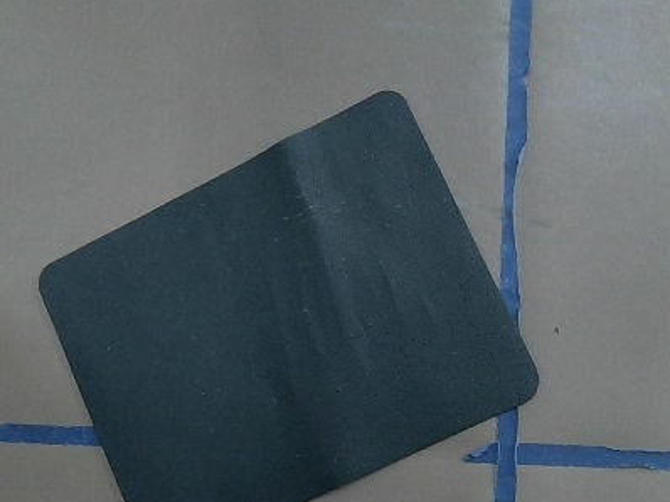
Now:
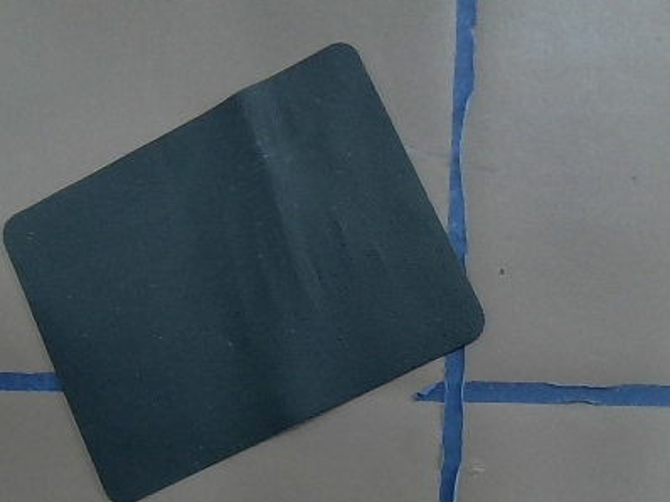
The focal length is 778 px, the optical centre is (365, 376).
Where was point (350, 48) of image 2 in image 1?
[399, 96]
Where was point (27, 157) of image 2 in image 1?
[64, 204]
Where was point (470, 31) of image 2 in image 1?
[523, 80]
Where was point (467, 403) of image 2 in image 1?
[520, 466]
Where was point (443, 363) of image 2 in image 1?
[495, 423]
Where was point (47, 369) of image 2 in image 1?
[85, 423]
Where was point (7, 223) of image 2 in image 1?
[43, 271]
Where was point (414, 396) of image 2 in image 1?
[466, 458]
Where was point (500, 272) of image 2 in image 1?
[555, 330]
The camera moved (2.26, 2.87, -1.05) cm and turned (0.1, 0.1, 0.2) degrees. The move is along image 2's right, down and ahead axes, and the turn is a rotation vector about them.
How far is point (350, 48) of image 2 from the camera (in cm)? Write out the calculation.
In image 1: (399, 96)
Lens distortion: small
Corrected for the turn = (399, 96) rotated by (-0.1, -0.1, -0.2) degrees = (397, 97)
Shift in y = 97 - 48 = 49 px
Pixels from centre = 97 - 376 = -279 px
Depth = (focal length · move down - pixels from centre · move ahead) / shift = (778 · 2.87 - (-279) · (-1.05)) / 49 = (2232.86 - 292.95) / 49 = 1939.91 / 49 = 39.6 cm
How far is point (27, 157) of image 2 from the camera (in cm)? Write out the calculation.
In image 1: (64, 204)
Lens distortion: small
Corrected for the turn = (64, 204) rotated by (-0.1, -0.1, -0.2) degrees = (62, 206)
Shift in y = 206 - 157 = 49 px
Pixels from centre = 206 - 376 = -170 px
Depth = (focal length · move down - pixels from centre · move ahead) / shift = (778 · 2.87 - (-170) · (-1.05)) / 49 = (2232.86 - 178.5) / 49 = 2054.36 / 49 = 41.9 cm
